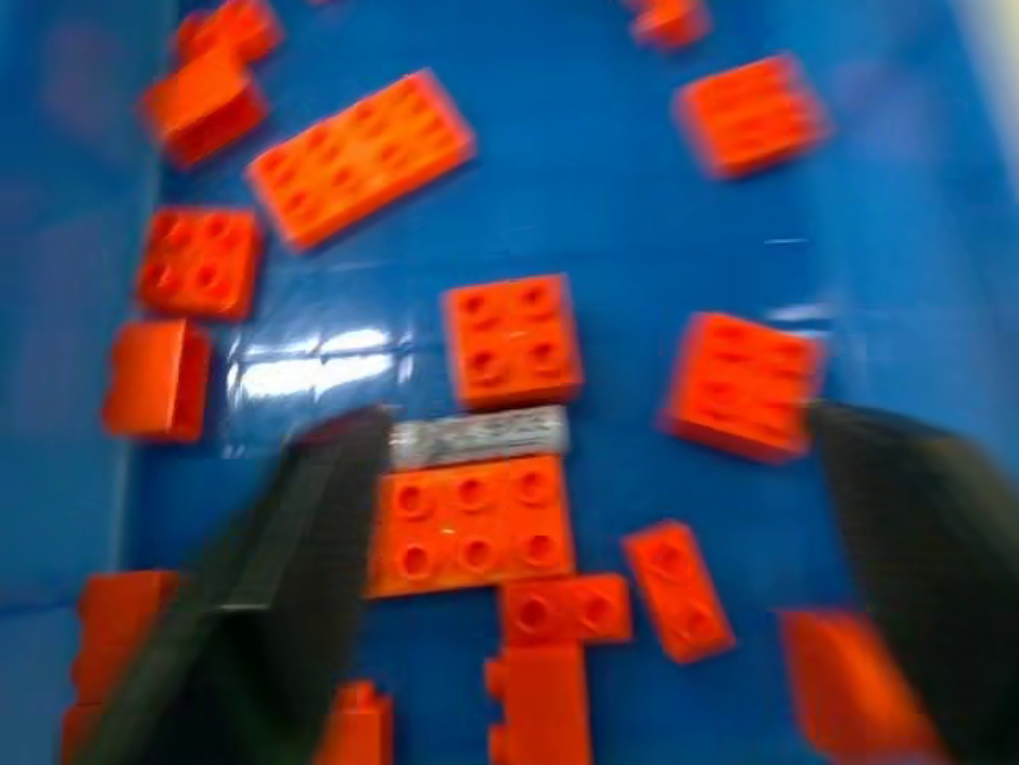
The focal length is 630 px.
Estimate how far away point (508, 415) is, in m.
0.165
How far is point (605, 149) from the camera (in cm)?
20.0
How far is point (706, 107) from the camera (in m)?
0.194
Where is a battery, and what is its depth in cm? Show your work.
Position in the image: (480, 435)
Endpoints: (476, 415), (480, 459)
Size in the image = sqrt((480 - 476)^2 + (459 - 415)^2) = 44 px
Physical size ≈ 1.2 cm
Depth = focal length * physical size / size in the image = 630 * 1.2 / 44 = 17.2 cm
